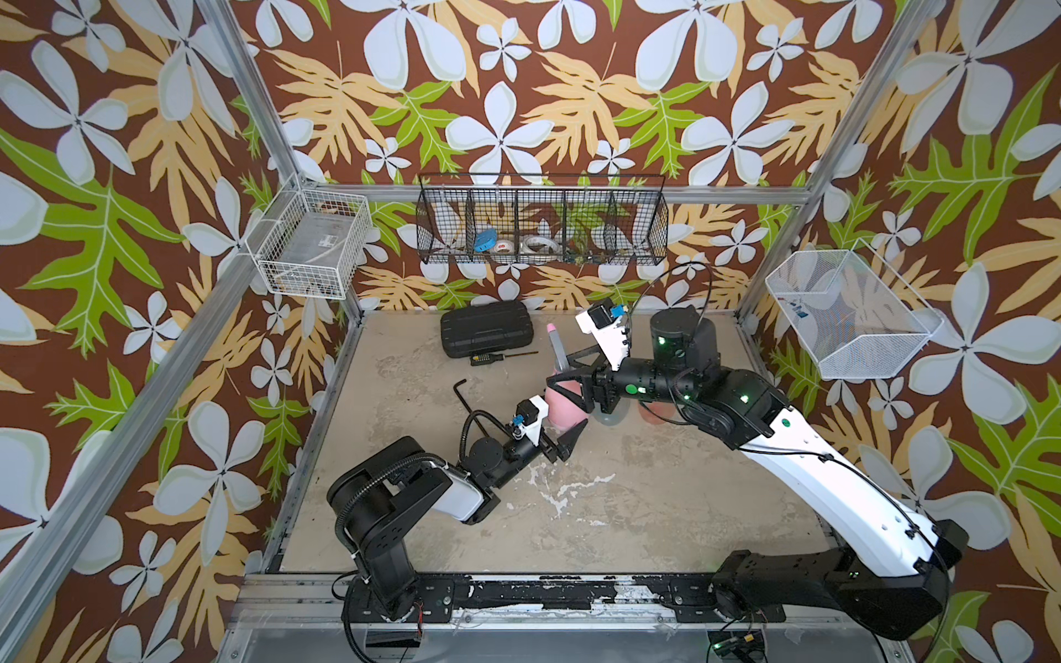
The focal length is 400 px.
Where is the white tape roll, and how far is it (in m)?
(537, 246), 1.005 m
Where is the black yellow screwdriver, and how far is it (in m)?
(478, 359), 1.095 m
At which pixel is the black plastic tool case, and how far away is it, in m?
(497, 325), 1.129 m
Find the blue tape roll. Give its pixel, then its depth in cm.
(486, 241), 96.6 cm
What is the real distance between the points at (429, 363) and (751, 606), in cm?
87.1
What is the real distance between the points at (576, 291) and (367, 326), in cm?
63.1
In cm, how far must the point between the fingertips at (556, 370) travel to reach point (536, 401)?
9.3
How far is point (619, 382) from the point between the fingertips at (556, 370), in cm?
11.1
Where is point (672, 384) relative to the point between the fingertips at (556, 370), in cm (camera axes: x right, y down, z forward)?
13.8, 1.3, -11.3
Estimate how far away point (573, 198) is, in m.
0.948
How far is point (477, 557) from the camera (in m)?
0.815
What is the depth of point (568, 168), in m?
0.920
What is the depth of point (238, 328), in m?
0.767
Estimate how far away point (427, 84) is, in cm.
79.1
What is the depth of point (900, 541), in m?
0.390
